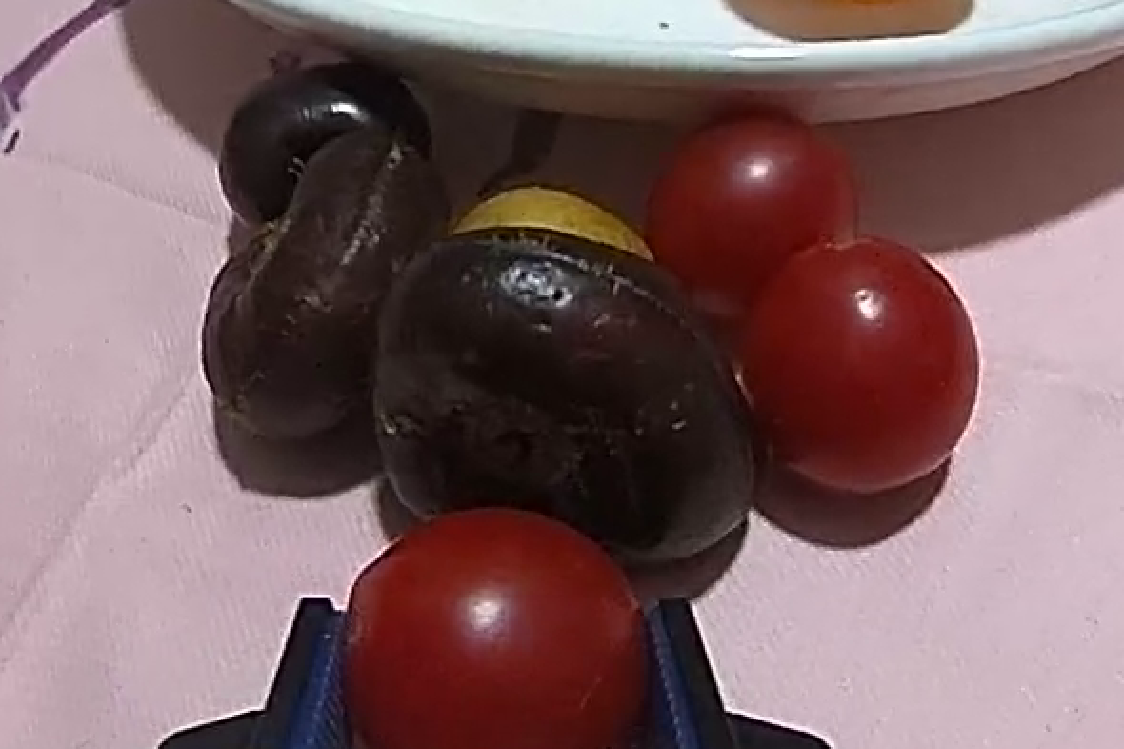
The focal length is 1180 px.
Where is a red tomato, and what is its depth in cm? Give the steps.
Location: (498, 648)
Edge pixels: (345, 658), (646, 658)
Size in pixels = 646 - 345 = 301 px
Actual size ≈ 3.0 cm
Distance from the camera = focal length · actual size / size in pixels = 1180 · 3.0 / 301 = 11.8 cm
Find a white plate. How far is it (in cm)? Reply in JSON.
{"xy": [684, 61], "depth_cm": 14.7}
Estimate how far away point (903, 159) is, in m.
0.181
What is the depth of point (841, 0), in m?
0.195
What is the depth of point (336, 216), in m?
0.144
